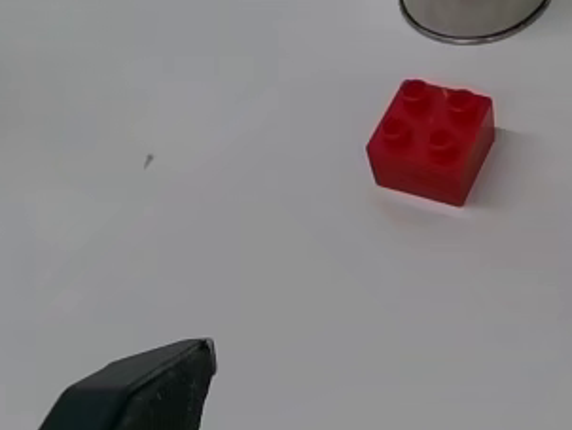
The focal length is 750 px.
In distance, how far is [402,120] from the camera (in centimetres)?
23.8

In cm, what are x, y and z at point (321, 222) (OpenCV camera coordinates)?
(1.2, 0.3, 24.9)

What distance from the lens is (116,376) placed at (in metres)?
0.086

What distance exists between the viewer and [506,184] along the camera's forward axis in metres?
0.240

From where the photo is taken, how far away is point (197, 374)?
0.098 m

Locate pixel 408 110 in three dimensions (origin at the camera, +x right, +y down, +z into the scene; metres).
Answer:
(0.040, -0.033, 0.243)

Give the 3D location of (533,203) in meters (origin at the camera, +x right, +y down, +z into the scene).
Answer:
(0.079, -0.004, 0.233)

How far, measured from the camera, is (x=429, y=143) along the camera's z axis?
23.1cm

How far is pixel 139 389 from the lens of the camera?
7.9cm

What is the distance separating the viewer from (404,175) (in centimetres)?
24.1

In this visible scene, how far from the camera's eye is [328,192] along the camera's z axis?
0.256 m

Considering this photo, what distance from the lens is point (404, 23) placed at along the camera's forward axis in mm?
295
